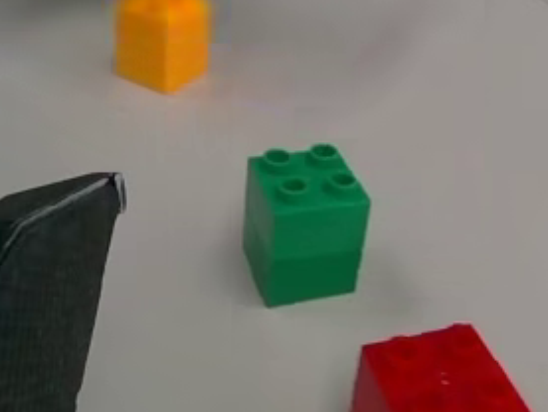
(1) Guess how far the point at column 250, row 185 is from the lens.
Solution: Approx. 25.0 cm
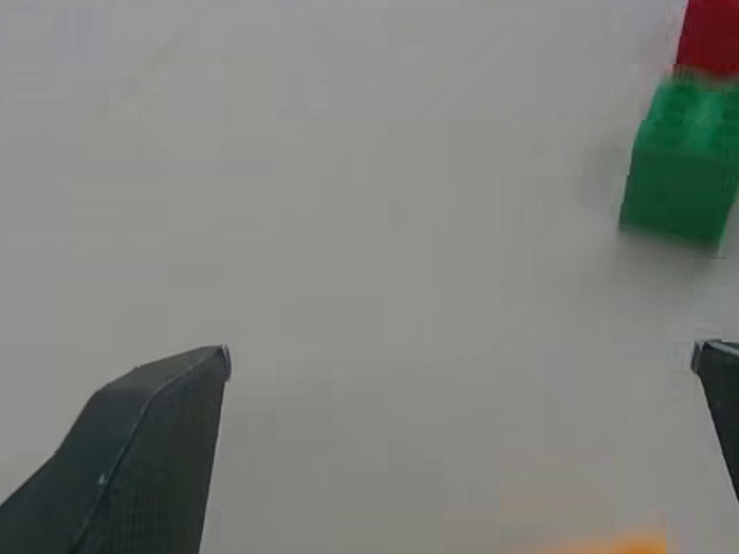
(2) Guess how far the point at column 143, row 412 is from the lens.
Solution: Approx. 7.0 cm
